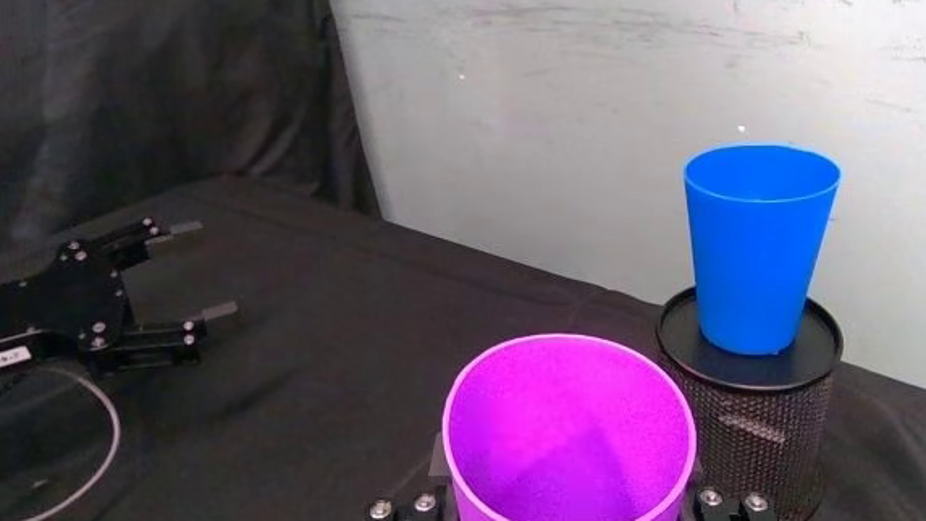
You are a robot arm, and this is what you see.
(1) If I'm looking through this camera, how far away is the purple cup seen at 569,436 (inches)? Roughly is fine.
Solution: 6 in
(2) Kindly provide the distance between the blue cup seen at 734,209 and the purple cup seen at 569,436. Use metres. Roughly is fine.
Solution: 0.13 m
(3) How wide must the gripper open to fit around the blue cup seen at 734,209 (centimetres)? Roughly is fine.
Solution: 5 cm
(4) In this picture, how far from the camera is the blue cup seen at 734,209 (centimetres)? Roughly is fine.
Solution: 25 cm
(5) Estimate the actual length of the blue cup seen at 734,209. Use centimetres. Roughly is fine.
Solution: 10 cm
